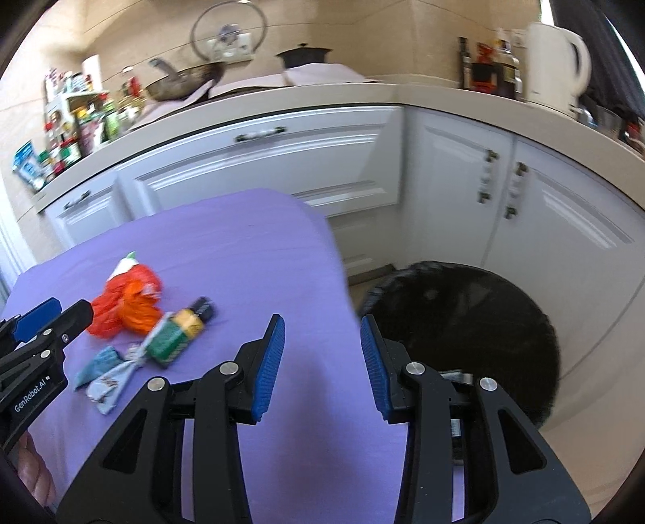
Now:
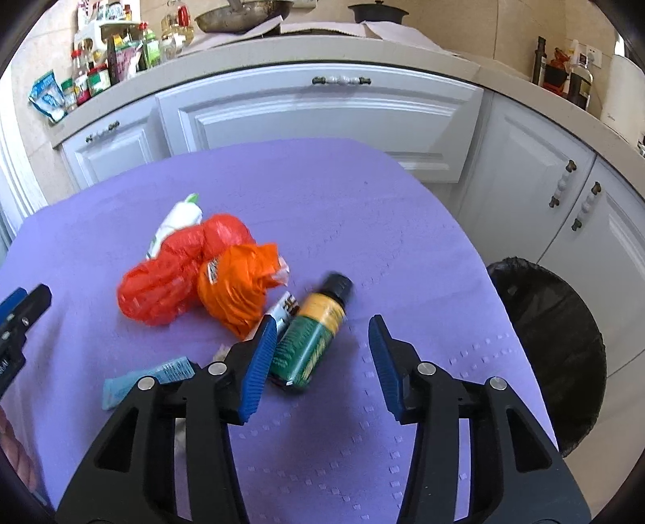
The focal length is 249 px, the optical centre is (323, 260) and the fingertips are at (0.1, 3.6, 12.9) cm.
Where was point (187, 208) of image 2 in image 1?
[127, 262]
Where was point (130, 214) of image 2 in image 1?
[100, 270]
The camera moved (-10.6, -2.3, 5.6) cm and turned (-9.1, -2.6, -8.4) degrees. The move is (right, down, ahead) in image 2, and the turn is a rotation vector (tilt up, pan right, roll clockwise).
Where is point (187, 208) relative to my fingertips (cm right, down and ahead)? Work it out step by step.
Match in image 1: (127, 262)
Lens distortion: too large to triangulate
Depth by eye ≈ 17.8 cm
Right of the camera ≈ -11.1 cm
Down from the camera ≈ -4.2 cm
Offset = (right, down, depth) - fingertips = (-11.1, -4.2, 17.8) - (0.1, 3.6, 12.9) = (-11.2, -7.8, 4.9) cm
Between the fingers? no
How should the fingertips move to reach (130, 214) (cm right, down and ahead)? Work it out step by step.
Match in image 1: (100, 270)
Lens distortion: too large to triangulate
Depth by eye ≈ 21.9 cm
Right of the camera ≈ -22.1 cm
Down from the camera ≈ -5.2 cm
Offset = (right, down, depth) - fingertips = (-22.1, -5.2, 21.9) - (0.1, 3.6, 12.9) = (-22.2, -8.8, 9.0) cm
Between the fingers? no
